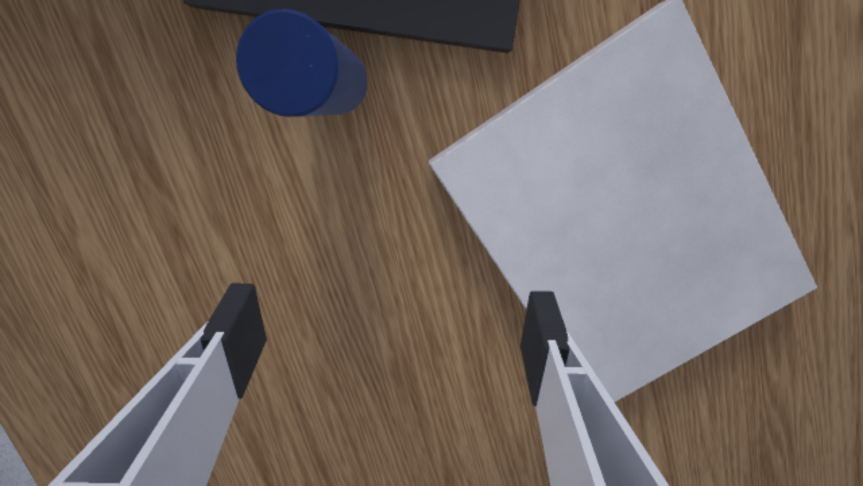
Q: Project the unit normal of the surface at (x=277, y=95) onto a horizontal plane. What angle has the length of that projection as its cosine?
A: 90 degrees
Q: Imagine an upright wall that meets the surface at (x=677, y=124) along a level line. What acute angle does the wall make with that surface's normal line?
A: 0 degrees
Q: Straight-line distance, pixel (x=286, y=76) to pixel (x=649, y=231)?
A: 184 millimetres
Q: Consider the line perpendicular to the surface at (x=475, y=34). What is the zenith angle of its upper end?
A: 0 degrees
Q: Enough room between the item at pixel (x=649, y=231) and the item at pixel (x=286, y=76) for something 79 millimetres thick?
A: no
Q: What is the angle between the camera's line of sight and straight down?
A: 16 degrees
